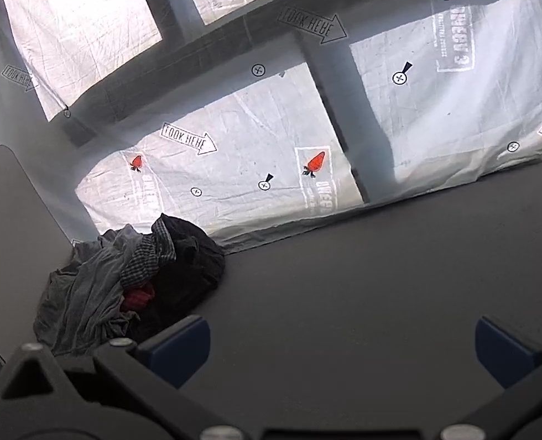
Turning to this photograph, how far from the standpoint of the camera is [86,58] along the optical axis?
3.090ft

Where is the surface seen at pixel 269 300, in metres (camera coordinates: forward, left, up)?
(0.790, 0.006, -0.155)

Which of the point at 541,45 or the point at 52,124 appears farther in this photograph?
the point at 52,124

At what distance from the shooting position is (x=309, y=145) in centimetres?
90.4

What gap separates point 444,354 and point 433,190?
47.5 centimetres

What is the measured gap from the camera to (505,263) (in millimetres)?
550

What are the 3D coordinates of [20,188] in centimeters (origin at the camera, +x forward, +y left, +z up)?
(96.9, 69.0, 8.1)

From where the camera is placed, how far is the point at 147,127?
3.225 ft

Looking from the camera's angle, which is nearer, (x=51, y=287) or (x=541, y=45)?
(x=541, y=45)

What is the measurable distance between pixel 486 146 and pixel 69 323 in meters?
1.021

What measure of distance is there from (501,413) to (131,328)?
0.886m

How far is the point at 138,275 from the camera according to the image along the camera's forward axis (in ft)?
2.890

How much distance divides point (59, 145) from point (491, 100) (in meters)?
1.114

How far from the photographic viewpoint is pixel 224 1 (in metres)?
0.797

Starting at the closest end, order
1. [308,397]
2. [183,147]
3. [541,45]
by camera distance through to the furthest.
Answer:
[308,397] < [541,45] < [183,147]

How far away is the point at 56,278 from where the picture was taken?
95.4cm

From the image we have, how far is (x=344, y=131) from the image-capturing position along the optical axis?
0.862 m

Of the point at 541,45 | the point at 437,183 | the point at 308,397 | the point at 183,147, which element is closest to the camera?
the point at 308,397

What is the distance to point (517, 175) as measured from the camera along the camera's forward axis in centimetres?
74.2

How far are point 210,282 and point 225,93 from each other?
16.73 inches

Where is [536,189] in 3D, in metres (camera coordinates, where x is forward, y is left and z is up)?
(0.668, -0.504, 0.059)

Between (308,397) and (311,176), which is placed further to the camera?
(311,176)

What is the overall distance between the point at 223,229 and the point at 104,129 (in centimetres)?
42.3
